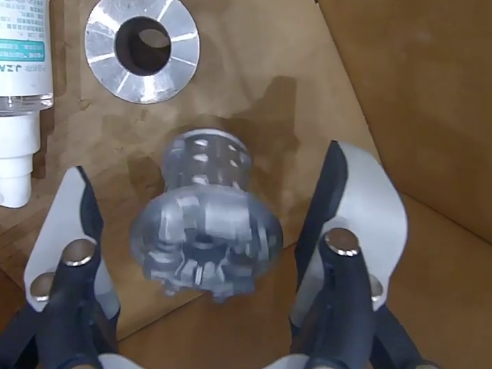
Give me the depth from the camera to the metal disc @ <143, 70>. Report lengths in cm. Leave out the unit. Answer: 15.1
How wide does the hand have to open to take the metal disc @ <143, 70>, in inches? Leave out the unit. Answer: 1.9
